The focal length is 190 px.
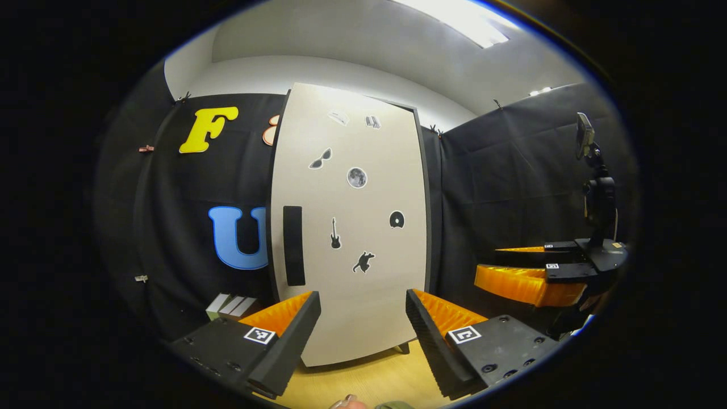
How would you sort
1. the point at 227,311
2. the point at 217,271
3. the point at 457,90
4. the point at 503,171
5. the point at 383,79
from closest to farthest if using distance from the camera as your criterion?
1. the point at 227,311
2. the point at 217,271
3. the point at 503,171
4. the point at 383,79
5. the point at 457,90

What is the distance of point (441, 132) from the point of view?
1399 millimetres

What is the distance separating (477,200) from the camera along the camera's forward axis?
1.039 m

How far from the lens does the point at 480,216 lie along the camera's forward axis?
100.9cm

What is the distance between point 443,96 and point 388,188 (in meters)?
2.503

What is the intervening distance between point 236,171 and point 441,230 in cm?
134.2

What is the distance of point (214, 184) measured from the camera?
23.62 inches

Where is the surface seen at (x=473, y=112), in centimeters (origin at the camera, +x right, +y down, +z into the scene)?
(184.4, -177.2, 219.6)

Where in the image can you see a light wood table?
[363,378]

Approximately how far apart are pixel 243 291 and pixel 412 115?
1030 millimetres

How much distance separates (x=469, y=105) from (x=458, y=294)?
9.411ft

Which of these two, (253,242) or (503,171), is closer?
(253,242)

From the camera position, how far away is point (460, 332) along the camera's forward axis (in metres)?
0.060

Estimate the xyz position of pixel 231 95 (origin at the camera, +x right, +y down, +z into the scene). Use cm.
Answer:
(-73.9, -71.6, 62.8)

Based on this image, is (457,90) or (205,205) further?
(457,90)

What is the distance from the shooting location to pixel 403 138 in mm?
460

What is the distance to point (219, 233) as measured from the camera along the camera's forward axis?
595 mm

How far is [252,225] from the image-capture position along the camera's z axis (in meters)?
0.683
